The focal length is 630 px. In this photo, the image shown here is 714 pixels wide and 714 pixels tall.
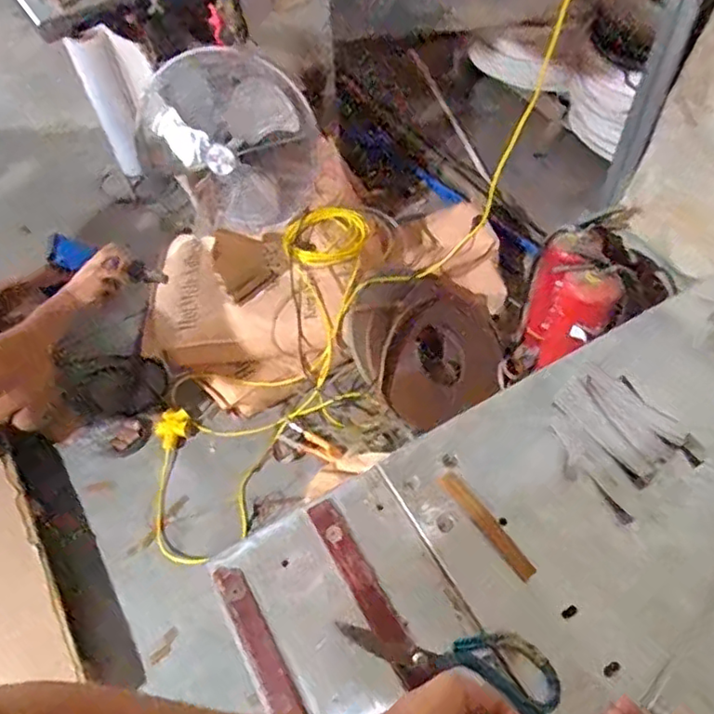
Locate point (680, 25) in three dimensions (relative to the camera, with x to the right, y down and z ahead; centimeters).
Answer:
(59.8, -61.4, 115.8)

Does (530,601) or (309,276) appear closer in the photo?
(530,601)

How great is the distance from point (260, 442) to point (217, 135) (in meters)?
0.83

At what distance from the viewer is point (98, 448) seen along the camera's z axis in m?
1.67

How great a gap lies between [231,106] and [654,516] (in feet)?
4.64

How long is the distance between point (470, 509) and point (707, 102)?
38.88 inches

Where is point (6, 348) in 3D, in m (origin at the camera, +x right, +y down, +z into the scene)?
(-0.698, -0.018, 1.243)

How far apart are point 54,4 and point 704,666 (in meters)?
1.66

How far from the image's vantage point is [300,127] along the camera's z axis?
1.73 metres

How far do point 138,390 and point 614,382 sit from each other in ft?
4.27

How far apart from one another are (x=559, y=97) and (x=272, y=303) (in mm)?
1168

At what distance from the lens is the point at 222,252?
1654mm

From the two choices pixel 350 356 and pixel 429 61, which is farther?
pixel 429 61

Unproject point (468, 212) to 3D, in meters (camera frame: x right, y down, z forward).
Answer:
(0.320, -0.416, 1.799)

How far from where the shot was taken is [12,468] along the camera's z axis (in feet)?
4.92

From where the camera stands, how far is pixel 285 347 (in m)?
1.69

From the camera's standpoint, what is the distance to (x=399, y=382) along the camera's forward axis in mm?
1644

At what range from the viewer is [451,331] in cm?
163.0

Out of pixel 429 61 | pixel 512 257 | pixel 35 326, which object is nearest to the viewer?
pixel 35 326

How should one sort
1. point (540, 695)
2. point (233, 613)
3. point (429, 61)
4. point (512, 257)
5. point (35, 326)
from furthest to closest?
1. point (429, 61)
2. point (512, 257)
3. point (35, 326)
4. point (233, 613)
5. point (540, 695)

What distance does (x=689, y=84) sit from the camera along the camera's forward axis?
1210 mm

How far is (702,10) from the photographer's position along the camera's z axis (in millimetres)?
1127

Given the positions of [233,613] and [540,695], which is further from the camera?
[233,613]
